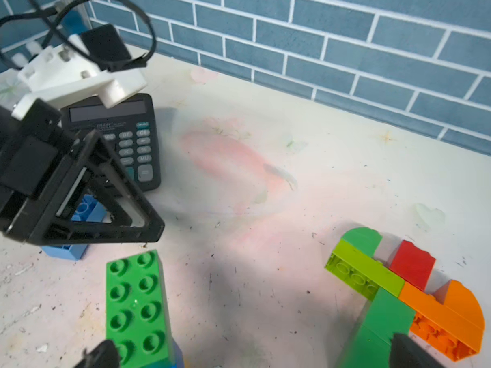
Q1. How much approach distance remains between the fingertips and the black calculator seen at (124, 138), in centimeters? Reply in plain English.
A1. Around 29cm to go.

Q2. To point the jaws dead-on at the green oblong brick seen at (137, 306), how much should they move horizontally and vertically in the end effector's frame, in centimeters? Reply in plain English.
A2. Shift 6cm to the left and 4cm down.

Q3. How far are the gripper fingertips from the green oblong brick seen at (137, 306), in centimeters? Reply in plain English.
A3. 9cm, roughly.

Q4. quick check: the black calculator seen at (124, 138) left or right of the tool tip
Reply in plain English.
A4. Pretty sure it's left.

